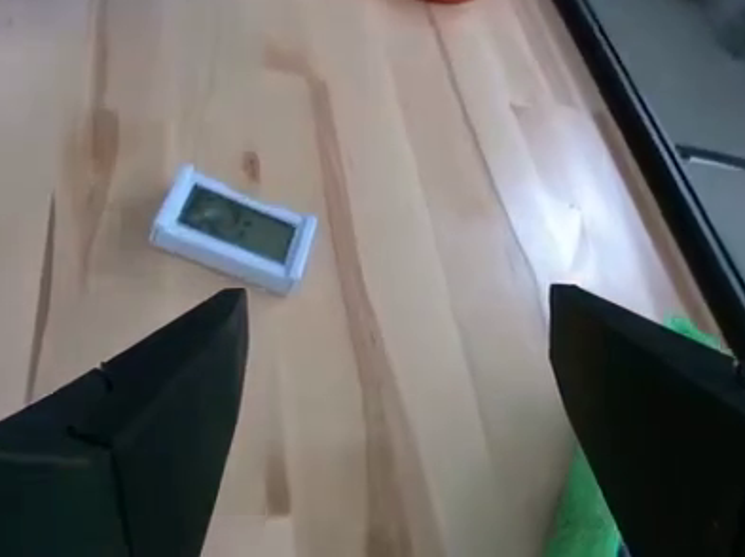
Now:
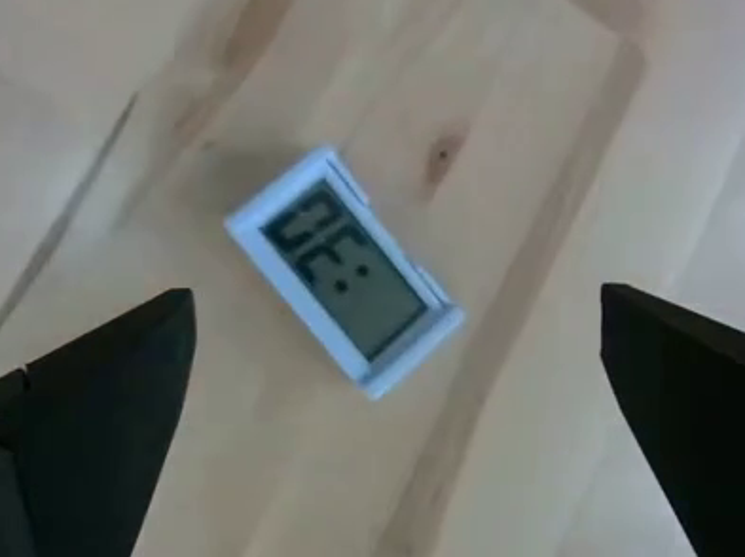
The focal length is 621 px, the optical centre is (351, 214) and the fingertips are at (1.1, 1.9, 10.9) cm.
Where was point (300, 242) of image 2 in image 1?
[203, 219]
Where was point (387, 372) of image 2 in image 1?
[296, 262]
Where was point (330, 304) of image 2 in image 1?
[242, 243]
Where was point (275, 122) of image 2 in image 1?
[146, 178]
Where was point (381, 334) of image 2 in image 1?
[281, 247]
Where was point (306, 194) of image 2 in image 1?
[191, 194]
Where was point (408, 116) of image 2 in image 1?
[219, 150]
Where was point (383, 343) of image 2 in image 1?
[285, 251]
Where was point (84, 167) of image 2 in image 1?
[41, 246]
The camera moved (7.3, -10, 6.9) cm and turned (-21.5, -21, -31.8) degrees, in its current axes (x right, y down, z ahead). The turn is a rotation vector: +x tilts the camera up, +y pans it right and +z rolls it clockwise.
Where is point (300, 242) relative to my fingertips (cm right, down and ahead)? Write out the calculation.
Same point in image 1: (203, 219)
Lens distortion: small
Without the rotation = (203, 219) rotated by (21.5, 21, 31.8) degrees = (511, -35)
Parallax in y = -35 - 242 = -277 px
Pixels from centre = -35 - 214 = -249 px
Depth = (focal length * move down - pixels from centre * move ahead) / parallax = (621 * (-10) - (-249) * 6.9) / (-277) = (-6210 - (-1718.1)) / (-277) = -4491.9 / (-277) = 16.2 cm
Right of the camera = (x - centre x) * depth / focal length = (300 - 351) * 16.2 / 621 = -1.3 cm
Down from the camera = (y - centre y) * depth / focal length = (242 - 214) * 16.2 / 621 = 0.7 cm
From the fingertips = (right, down, depth) - fingertips = (-1.3, 0.7, 16.2) - (1.1, 1.9, 10.9) = (-2.4, -1.2, 5.3) cm
Between the fingers? no
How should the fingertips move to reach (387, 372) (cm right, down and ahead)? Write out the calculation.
Same point in image 1: (296, 262)
Lens distortion: small
Without the rotation = (296, 262) rotated by (21.5, 21, 31.8) degrees = (571, 58)
Parallax in y = 58 - 372 = -314 px
Pixels from centre = 58 - 214 = -156 px
Depth = (focal length * move down - pixels from centre * move ahead) / parallax = (621 * (-10) - (-156) * 6.9) / (-314) = (-6210 - (-1076.4)) / (-314) = -5133.6 / (-314) = 16.3 cm
Right of the camera = (x - centre x) * depth / focal length = (387 - 351) * 16.3 / 621 = 0.9 cm
Down from the camera = (y - centre y) * depth / focal length = (372 - 214) * 16.3 / 621 = 4.1 cm
From the fingertips = (right, down, depth) - fingertips = (0.9, 4.1, 16.3) - (1.1, 1.9, 10.9) = (-0.2, 2.2, 5.4) cm
Between the fingers? no
